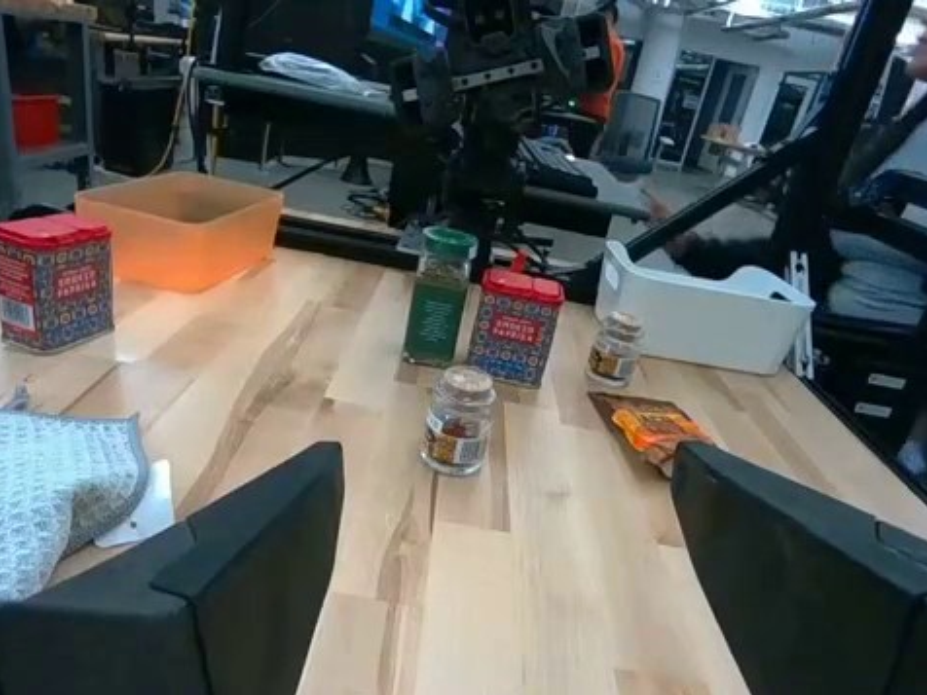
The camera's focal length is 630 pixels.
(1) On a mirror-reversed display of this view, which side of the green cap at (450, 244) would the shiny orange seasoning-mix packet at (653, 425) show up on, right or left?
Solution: left
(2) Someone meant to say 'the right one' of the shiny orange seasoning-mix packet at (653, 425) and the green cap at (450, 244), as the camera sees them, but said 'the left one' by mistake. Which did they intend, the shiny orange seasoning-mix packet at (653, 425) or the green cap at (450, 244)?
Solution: the shiny orange seasoning-mix packet
